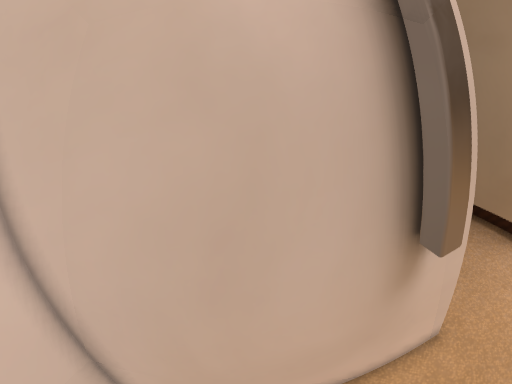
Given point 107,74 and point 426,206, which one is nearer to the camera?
point 107,74

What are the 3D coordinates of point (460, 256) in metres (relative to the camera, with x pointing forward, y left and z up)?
(0.280, -0.314, -0.099)

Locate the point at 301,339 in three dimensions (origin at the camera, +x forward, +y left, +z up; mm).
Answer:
(265, -56, -182)

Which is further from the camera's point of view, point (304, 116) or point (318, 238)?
point (318, 238)

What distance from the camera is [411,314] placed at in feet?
0.968

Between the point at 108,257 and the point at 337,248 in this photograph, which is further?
the point at 337,248

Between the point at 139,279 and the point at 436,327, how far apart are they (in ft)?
1.646

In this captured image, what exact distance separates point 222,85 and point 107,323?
0.277 m

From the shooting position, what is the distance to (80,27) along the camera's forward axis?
137mm

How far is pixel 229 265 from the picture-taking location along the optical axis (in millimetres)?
218

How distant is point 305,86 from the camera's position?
0.598ft

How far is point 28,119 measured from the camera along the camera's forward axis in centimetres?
15.0

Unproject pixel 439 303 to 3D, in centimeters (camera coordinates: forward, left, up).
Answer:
(30.6, -30.8, -18.7)

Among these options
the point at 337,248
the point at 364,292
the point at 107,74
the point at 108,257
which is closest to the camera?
the point at 107,74

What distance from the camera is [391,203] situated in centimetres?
22.6

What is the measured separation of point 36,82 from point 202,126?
0.165m

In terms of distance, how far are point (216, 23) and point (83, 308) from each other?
313mm

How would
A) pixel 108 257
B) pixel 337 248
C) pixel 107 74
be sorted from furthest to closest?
pixel 337 248 > pixel 108 257 > pixel 107 74

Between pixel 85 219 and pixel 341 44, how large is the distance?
0.270 metres

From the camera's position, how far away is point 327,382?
316 mm

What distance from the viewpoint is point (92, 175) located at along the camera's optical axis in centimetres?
17.6

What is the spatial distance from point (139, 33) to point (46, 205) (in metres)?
0.175

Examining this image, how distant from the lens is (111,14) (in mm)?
140
